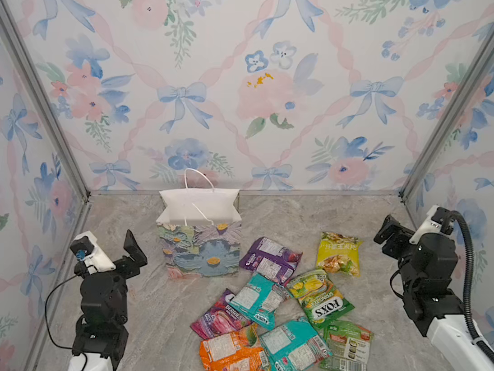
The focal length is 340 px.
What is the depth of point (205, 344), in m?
0.855
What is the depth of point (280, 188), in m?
1.263
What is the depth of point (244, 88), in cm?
96.6
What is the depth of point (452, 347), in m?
0.524
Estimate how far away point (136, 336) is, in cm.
89.6
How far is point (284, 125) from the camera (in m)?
1.063
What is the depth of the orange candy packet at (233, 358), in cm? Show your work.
Actual size ≈ 15.1 cm
Endpoints: (204, 370), (262, 347)
Size in pixels = sqrt((262 - 204)^2 + (370 - 347)^2) = 62 px
Distance from the camera = focal length * actual size / size in pixels = 340 * 15.1 / 62 = 82.8 cm
